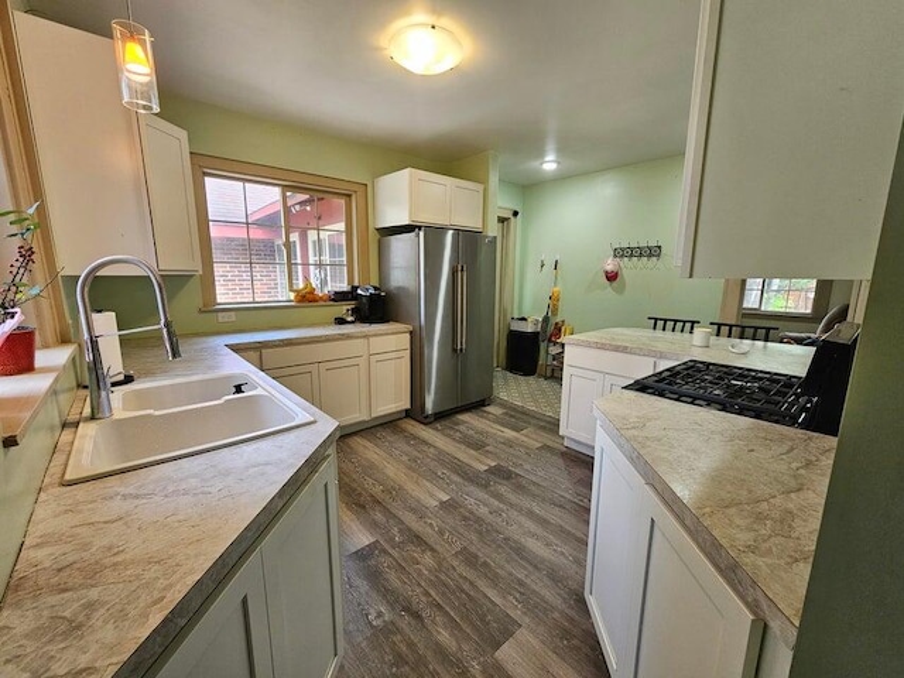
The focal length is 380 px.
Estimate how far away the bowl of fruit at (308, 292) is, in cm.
333.0
